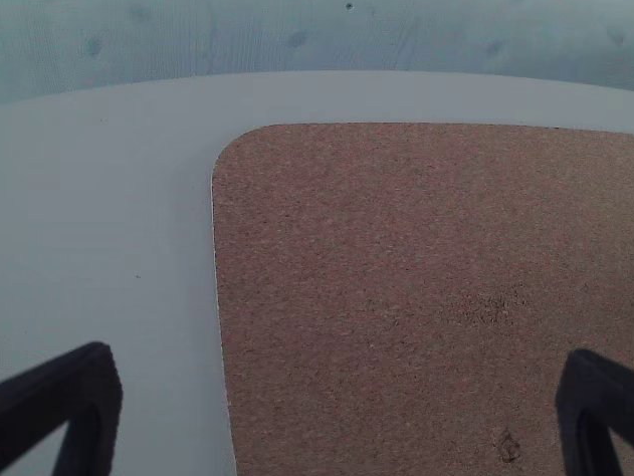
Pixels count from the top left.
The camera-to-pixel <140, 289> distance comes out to 9.7 inches.
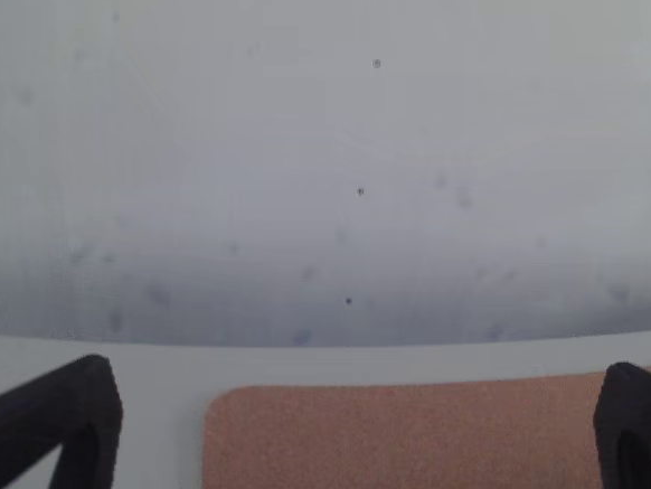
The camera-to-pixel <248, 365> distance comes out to 17.8 inches.
